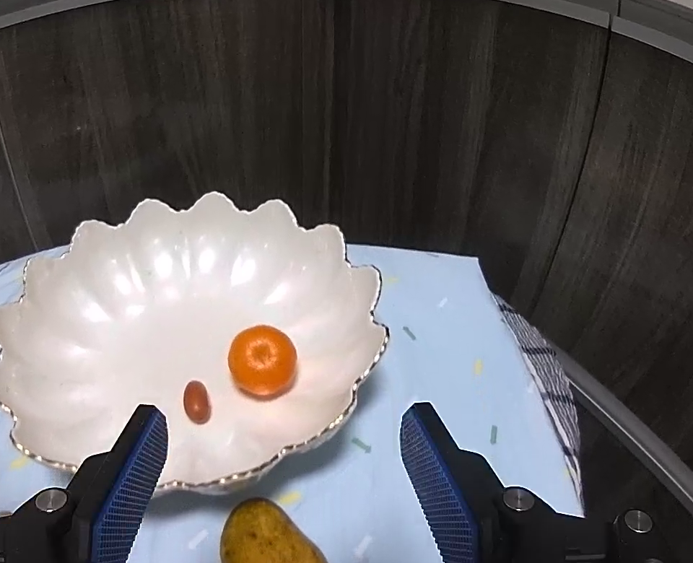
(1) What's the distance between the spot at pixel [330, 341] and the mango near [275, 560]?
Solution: 16.7 cm
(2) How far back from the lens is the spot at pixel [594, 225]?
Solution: 34.8 cm
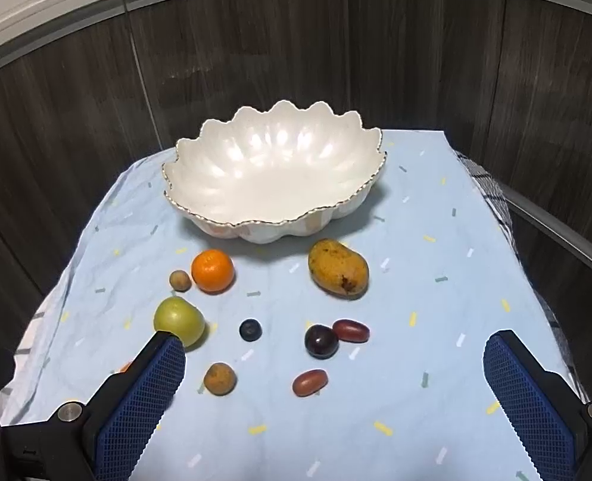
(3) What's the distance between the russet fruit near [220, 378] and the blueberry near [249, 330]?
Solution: 5.9 cm
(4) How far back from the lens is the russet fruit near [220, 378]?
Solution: 28.2 cm
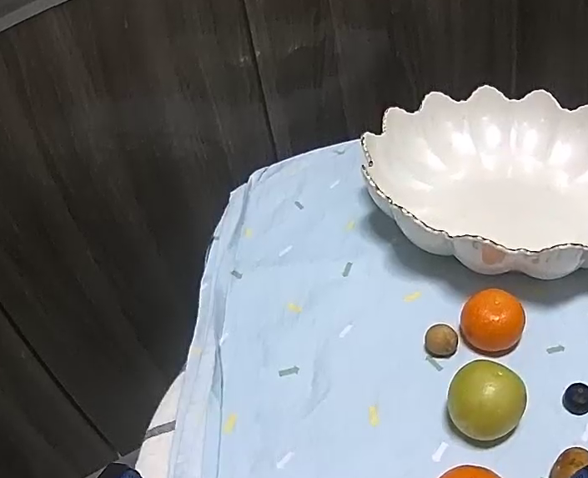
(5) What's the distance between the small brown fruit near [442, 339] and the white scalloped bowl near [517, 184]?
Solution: 22.7 cm
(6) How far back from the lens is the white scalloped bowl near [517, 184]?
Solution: 47.5 cm
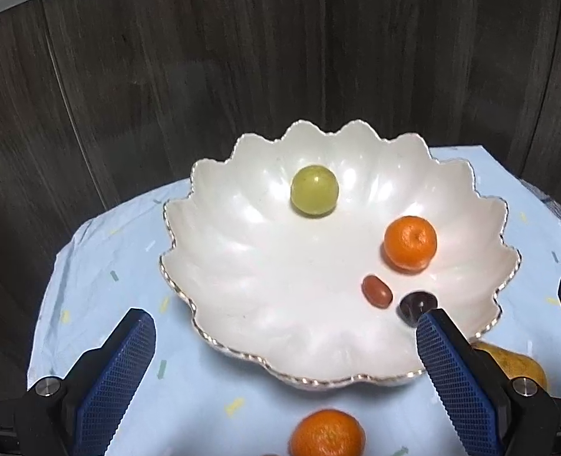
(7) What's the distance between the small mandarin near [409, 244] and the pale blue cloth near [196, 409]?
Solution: 20.6 cm
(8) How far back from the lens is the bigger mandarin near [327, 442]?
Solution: 18.1 cm
